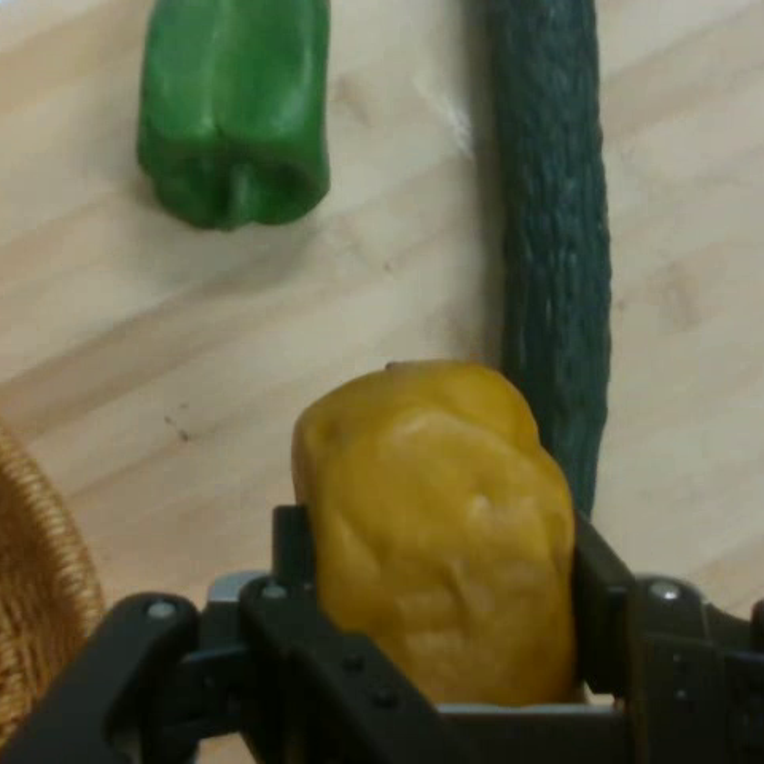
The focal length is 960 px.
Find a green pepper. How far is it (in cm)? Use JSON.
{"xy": [233, 104], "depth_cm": 28.9}
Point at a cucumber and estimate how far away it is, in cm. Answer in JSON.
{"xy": [548, 223], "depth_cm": 30.9}
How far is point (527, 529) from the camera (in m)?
0.15
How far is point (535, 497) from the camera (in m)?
0.15
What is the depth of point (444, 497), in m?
0.15
